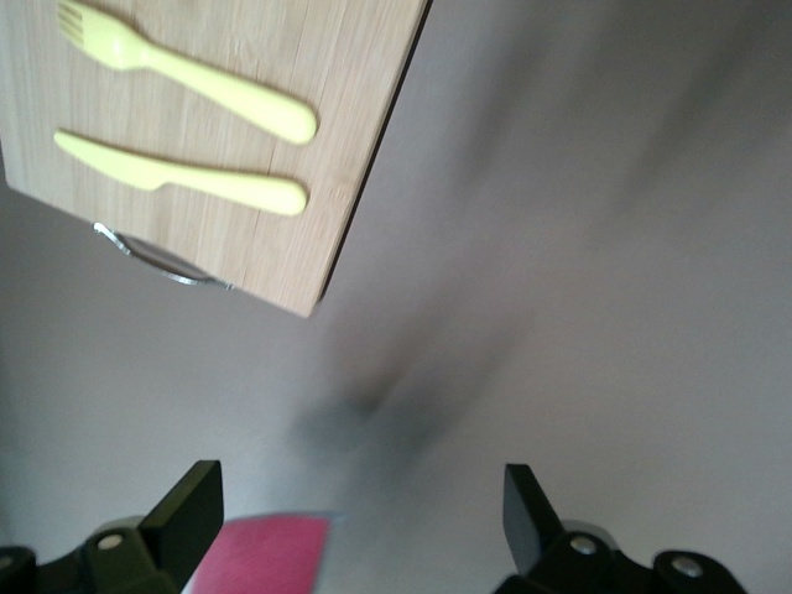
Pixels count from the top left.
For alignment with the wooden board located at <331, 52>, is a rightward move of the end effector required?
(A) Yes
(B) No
(B) No
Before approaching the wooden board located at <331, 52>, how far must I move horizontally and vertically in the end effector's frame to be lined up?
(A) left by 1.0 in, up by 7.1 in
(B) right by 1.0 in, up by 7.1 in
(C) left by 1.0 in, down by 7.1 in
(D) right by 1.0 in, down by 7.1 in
(A) left by 1.0 in, up by 7.1 in
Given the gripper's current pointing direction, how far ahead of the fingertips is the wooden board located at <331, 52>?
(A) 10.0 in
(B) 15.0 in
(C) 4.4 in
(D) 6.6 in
(C) 4.4 in
